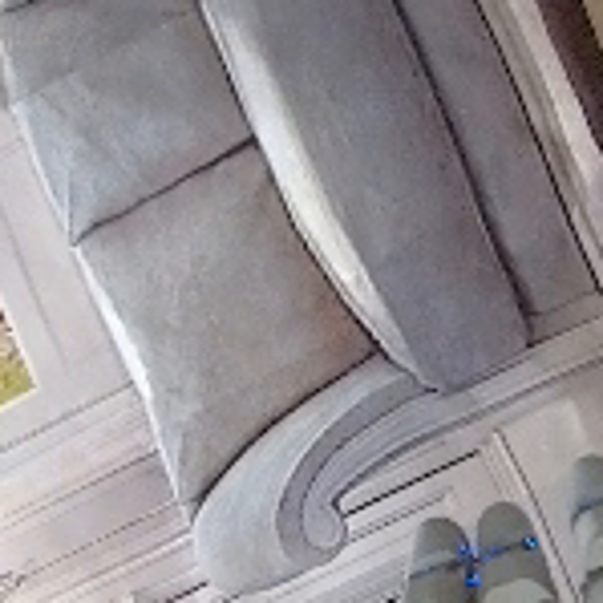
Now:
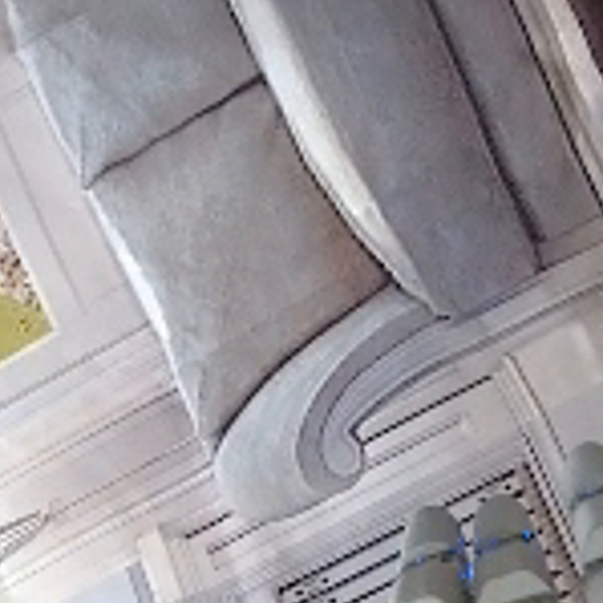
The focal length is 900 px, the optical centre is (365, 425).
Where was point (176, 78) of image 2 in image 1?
[168, 138]
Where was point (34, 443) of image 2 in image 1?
[10, 501]
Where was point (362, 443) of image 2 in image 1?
[343, 515]
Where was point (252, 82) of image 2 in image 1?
[244, 145]
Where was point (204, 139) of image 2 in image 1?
[193, 200]
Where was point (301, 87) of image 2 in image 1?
[294, 151]
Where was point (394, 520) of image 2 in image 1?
[373, 596]
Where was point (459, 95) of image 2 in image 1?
[453, 164]
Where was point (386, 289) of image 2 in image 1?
[373, 358]
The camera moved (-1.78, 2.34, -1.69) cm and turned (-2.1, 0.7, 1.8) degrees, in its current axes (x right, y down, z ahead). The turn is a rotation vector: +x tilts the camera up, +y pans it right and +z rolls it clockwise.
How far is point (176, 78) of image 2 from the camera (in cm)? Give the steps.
In image 1: (168, 138)
Lens distortion: small, but non-square pixels can throw off triangulation
Depth ~ 64.6 cm
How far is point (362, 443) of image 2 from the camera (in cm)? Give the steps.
In image 1: (343, 515)
Lens distortion: small, but non-square pixels can throw off triangulation
Depth ~ 61.9 cm
